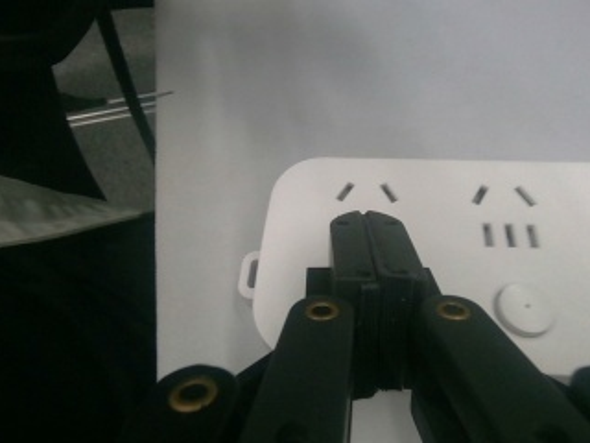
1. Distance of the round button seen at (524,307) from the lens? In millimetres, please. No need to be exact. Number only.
101
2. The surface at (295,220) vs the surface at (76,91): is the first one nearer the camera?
yes
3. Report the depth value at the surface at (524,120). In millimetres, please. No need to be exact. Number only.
177
